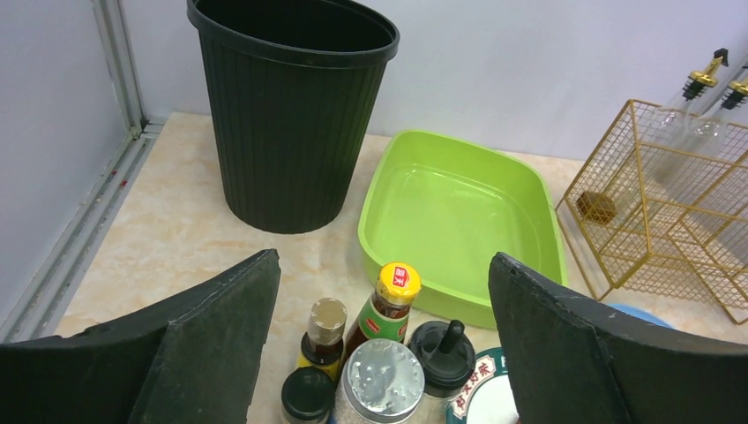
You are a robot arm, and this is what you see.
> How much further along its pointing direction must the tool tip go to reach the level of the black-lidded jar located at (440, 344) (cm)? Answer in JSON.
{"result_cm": 4.4}
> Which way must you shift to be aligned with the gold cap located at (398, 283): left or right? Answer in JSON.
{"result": "right"}
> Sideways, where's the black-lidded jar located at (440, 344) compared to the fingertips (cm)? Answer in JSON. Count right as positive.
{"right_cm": 5.3}
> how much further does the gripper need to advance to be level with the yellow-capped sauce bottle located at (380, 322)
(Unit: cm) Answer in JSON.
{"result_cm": 4.4}
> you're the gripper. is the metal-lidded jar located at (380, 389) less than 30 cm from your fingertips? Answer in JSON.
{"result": true}
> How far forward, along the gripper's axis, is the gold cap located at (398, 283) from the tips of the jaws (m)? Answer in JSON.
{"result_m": 0.060}
